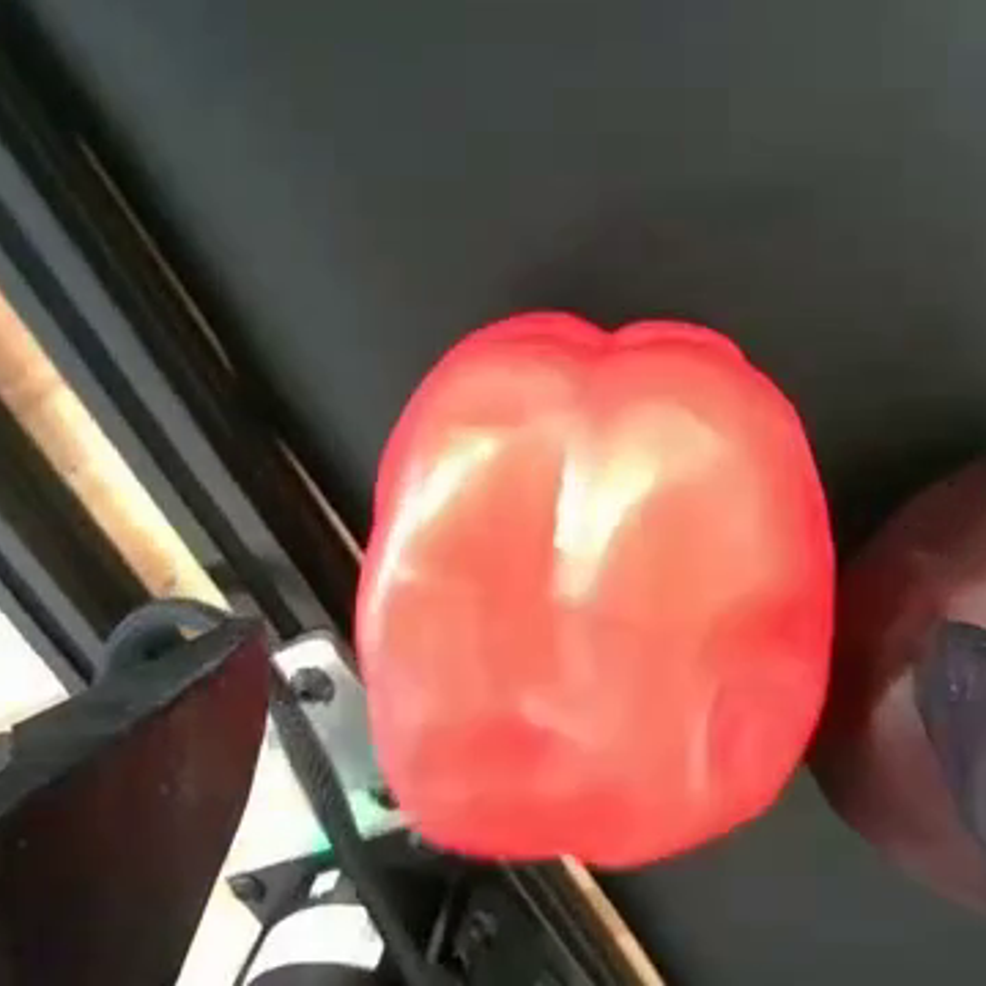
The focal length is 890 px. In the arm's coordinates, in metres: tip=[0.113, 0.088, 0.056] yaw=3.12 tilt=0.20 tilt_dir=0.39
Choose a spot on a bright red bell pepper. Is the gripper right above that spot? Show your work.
Bright red bell pepper: pixel (598, 628)
Going straight down, the gripper lands at: (605, 623)
Offset right in the picture ~ -0.001 m
Offset up in the picture ~ -0.001 m
Picture right, in the arm's axes = (cos(yaw), sin(yaw)) = (cos(3.12), sin(3.12)) = (-1.000, 0.022)
Picture up, in the arm's axes = (-sin(yaw), cos(yaw)) = (-0.022, -1.000)
Move = offset right * picture right + offset up * picture up = -0.001 * (-1.000, 0.022) + (-0.001) * (-0.022, -1.000) = (0.001, 0.001) m
Goal = tip + move = (0.113, 0.088) + (0.001, 0.001) = (0.114, 0.089) m
Distance to move = sqrt(0.001**2 + 0.001**2) = 0.001 m
Lined up (within 0.02 m)? 0.001 < 0.02, so yes
